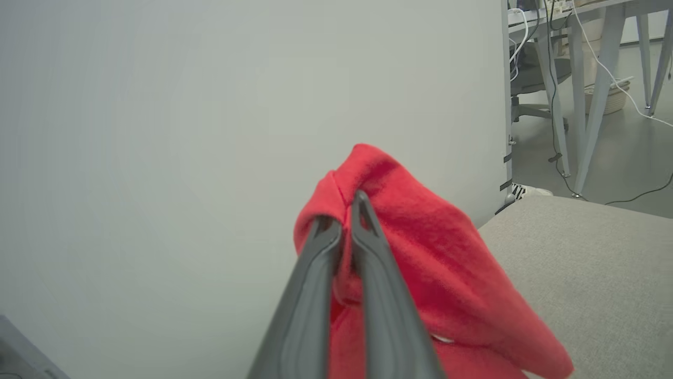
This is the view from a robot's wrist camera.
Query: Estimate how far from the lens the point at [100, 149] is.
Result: 13.6 inches.
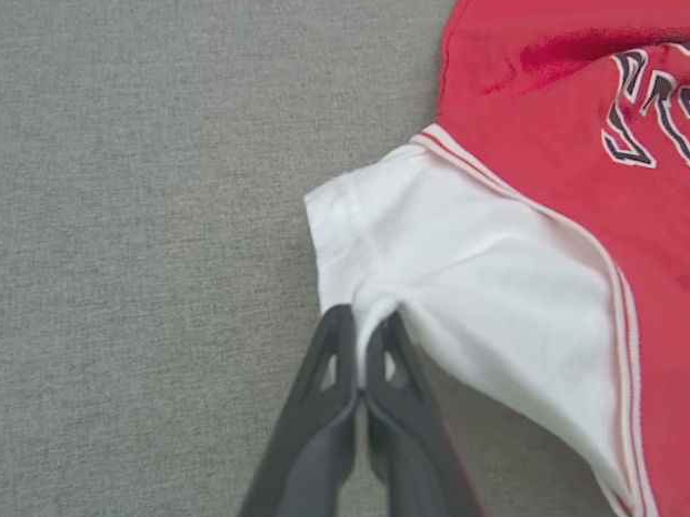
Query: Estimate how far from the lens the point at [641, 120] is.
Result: 10.1 inches.
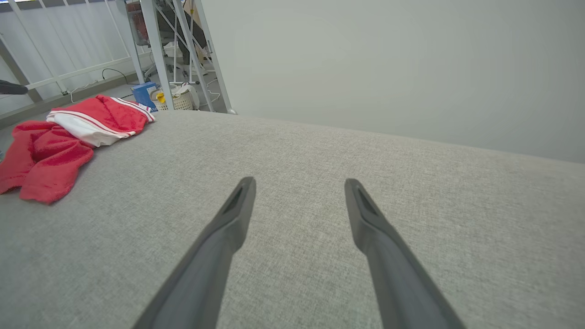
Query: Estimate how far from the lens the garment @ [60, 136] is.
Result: 11.7 inches.
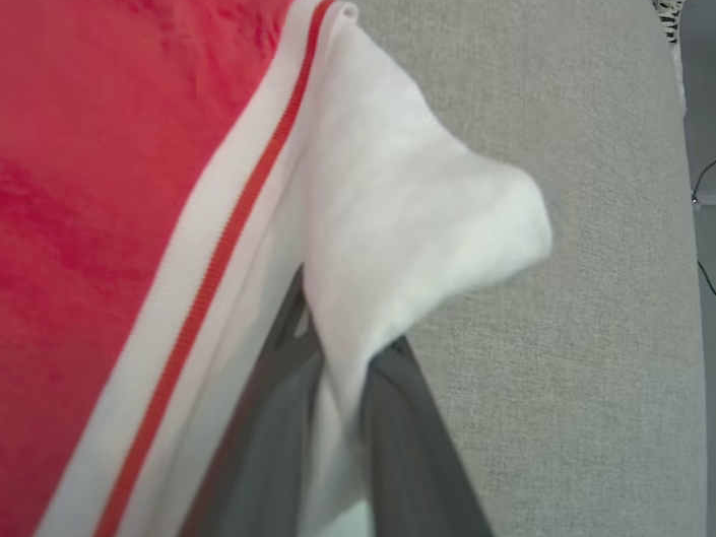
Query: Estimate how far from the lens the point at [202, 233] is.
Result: 5.4 inches.
